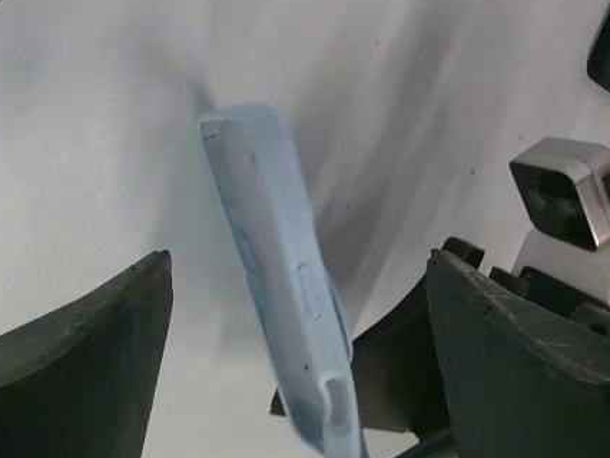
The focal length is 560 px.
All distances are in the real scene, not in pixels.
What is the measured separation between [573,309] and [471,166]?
0.12 meters

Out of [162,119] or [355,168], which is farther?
[355,168]

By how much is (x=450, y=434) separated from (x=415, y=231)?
0.465ft

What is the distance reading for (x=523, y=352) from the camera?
0.09 metres

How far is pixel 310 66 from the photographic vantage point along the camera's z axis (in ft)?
0.78

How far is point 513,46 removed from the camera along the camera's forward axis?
0.31 meters

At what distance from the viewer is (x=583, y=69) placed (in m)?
0.36

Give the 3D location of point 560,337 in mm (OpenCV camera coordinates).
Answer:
(41, 17, 91)

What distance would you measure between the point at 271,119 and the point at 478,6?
171 millimetres

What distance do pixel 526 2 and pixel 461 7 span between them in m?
0.05

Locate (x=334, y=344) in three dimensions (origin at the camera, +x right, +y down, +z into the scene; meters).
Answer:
(0.009, 0.037, 0.185)

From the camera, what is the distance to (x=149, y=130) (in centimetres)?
20.6

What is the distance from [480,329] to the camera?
0.352 feet

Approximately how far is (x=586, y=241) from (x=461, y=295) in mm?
141

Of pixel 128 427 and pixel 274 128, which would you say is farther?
pixel 274 128

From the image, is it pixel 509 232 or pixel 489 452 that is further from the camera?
pixel 509 232

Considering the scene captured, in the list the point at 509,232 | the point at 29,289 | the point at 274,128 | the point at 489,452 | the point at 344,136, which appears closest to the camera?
the point at 489,452

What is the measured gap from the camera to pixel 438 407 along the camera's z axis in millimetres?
277

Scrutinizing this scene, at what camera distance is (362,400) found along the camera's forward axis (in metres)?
0.26

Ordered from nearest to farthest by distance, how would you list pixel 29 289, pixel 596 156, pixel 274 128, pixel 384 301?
pixel 274 128
pixel 29 289
pixel 596 156
pixel 384 301

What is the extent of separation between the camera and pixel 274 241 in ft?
0.57

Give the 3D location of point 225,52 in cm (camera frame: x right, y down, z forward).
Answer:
(-3.1, -6.8, 21.2)

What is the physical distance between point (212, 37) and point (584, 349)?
170 mm
